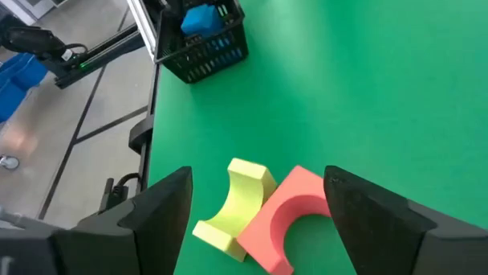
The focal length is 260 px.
- Is the block at (253, 185) within a radius of 16 cm around the gripper fingertips?
- yes
